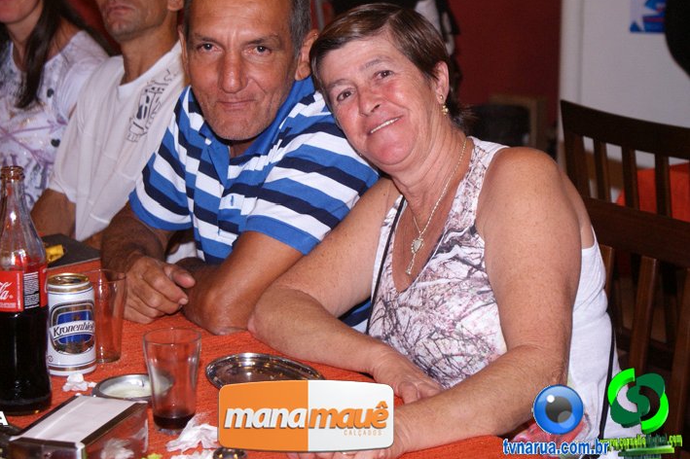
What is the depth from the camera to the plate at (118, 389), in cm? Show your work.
Edge pixels: (93, 388), (151, 393)
Actual span parallel to the image plane ~ 7.1 cm
Apparent span = sqrt((151 - 93)**2 + (393 - 388)**2) = 58 px
Focal length ~ 1750 px
Depth = focal length * actual span / apparent span = 1750 * 7.1 / 58 = 214.2 cm
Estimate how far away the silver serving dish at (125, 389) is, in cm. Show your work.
Edge pixels: (94, 388), (151, 393)
Actual span parallel to the image plane ~ 7.0 cm
Apparent span = sqrt((151 - 94)**2 + (393 - 388)**2) = 57 px
Depth = focal length * actual span / apparent span = 1750 * 7.0 / 57 = 214.9 cm
